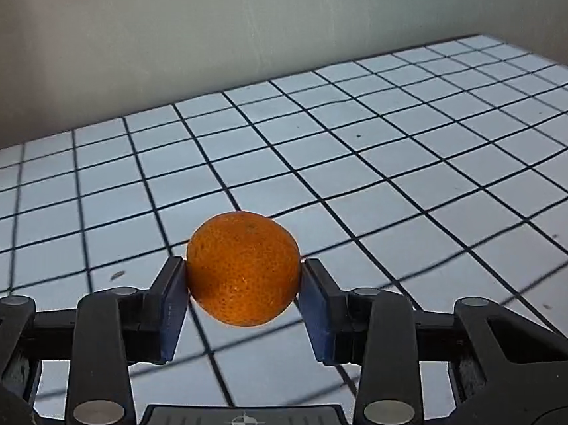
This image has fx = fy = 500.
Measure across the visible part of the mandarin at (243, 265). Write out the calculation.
True size ≈ 3.6 cm
Endpoints: (243, 211), (243, 326)
Size in pixels = 326 - 211 = 115 px
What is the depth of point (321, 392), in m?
0.185
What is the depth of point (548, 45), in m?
0.637
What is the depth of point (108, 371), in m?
0.071
